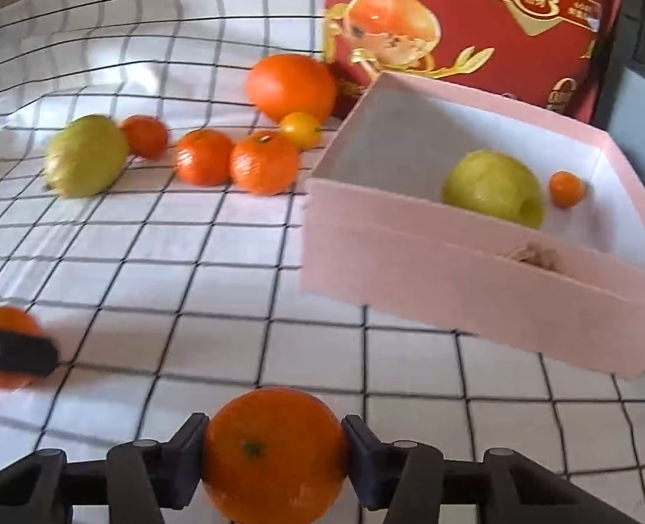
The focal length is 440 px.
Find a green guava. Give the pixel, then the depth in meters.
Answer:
(492, 189), 0.231 meters

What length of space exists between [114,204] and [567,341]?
0.984ft

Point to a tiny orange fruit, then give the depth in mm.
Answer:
(567, 189), 305 mm

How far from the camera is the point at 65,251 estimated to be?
25.1 centimetres

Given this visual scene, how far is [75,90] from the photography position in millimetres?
375

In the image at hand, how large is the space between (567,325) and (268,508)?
16.7 centimetres

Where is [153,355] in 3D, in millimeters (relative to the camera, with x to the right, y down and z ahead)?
(-79, 43, 193)

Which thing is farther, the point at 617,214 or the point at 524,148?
the point at 524,148

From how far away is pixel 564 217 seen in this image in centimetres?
30.4

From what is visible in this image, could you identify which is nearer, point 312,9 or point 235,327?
point 235,327

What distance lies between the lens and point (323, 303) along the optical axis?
224mm

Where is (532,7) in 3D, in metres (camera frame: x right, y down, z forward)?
(0.165, -0.200, 0.270)

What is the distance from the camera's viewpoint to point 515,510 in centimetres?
6.1

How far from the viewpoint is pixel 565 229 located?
0.965 ft

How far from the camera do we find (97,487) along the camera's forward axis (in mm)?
68

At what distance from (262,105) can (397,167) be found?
13.1 centimetres

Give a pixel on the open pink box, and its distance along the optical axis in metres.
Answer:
(475, 271), 0.192 metres

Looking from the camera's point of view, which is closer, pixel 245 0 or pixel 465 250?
pixel 465 250

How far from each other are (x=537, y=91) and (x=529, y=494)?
0.331m

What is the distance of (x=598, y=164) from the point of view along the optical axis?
0.988 ft
